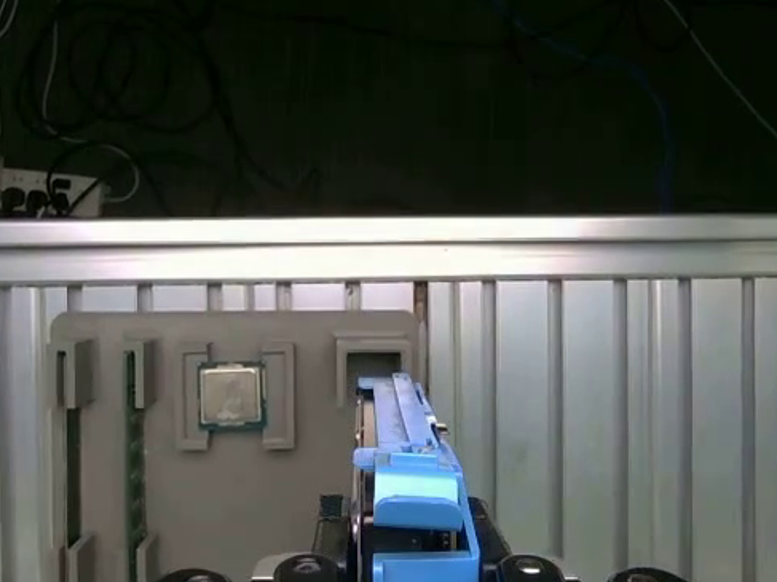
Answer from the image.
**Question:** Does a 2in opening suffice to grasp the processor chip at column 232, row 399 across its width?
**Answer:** yes

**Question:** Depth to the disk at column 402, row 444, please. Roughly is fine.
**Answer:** It's about 17cm away.

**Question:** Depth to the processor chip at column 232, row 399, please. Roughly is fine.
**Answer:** Around 34cm.

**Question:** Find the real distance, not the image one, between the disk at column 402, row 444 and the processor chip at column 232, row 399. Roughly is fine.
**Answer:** Somewhere around 20cm.

